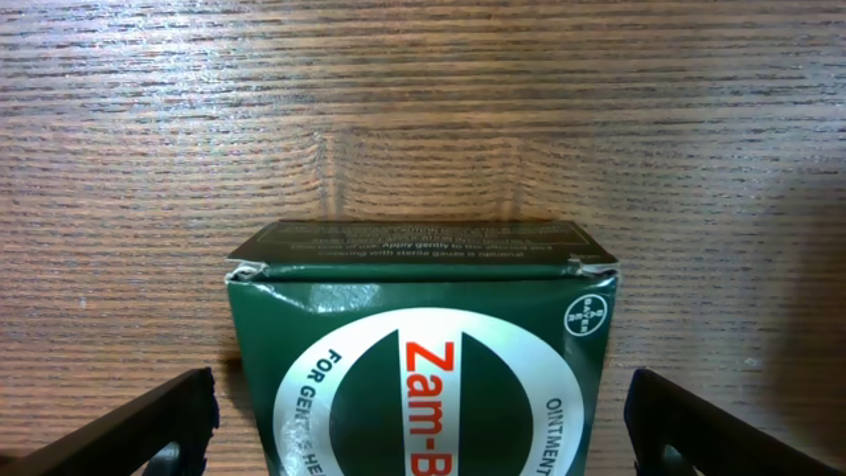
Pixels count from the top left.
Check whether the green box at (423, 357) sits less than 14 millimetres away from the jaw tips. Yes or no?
No.

